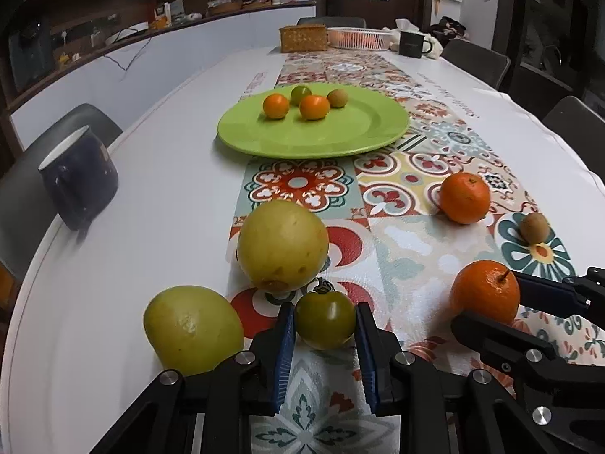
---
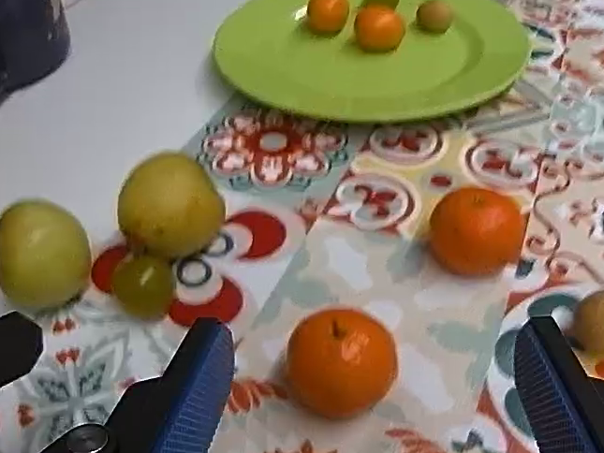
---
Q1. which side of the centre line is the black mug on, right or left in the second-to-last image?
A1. right

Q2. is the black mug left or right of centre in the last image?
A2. left

